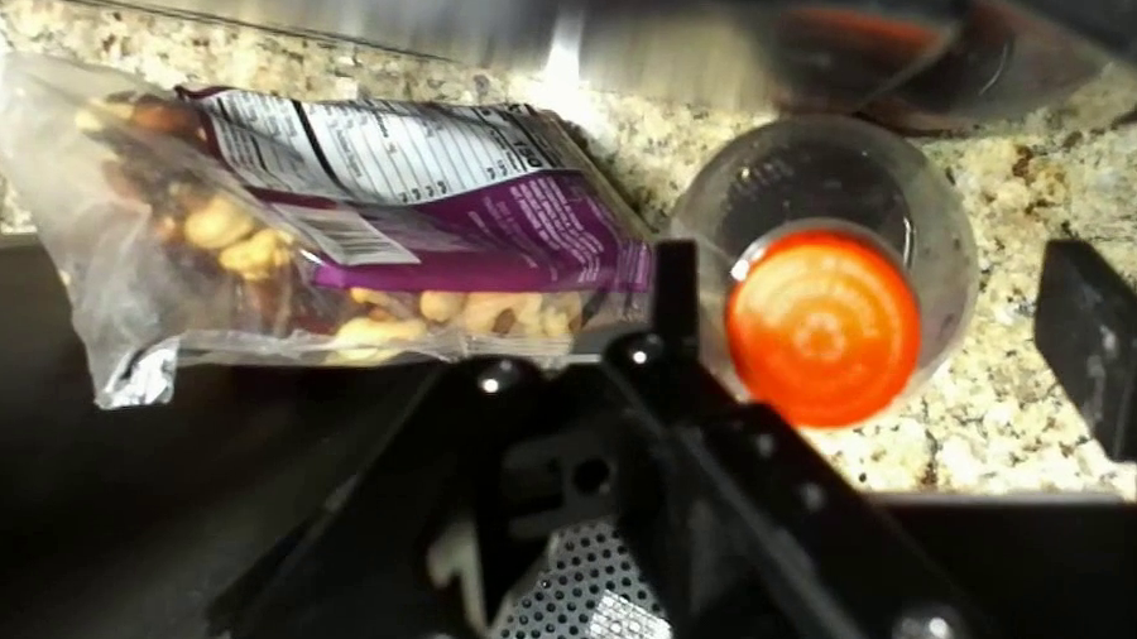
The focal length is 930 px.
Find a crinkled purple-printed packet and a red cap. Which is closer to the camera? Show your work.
Crinkled purple-printed packet: at (276, 229), depth ≈ 22.4 cm
Red cap: at (820, 301), depth ≈ 13.8 cm
Comparison: 13.8 < 22.4
Closer: red cap
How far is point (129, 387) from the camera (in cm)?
17.9
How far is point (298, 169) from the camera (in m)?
0.273
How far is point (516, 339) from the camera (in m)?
0.273
